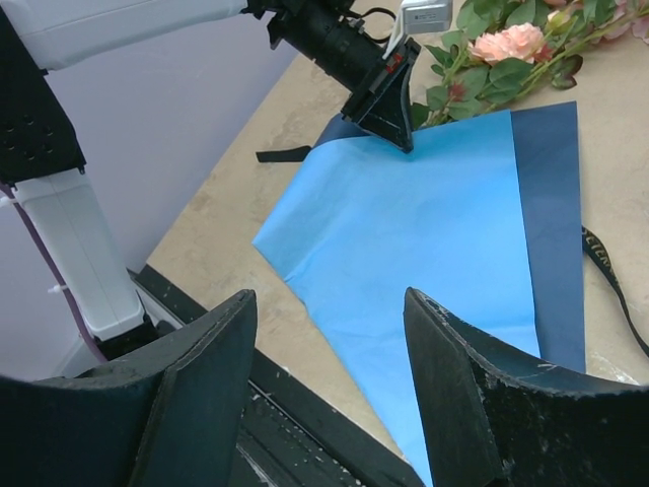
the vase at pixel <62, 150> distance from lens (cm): no vase in this image
which nearer the black ribbon at pixel <608, 274> or pixel <414, 88>: black ribbon at pixel <608, 274>
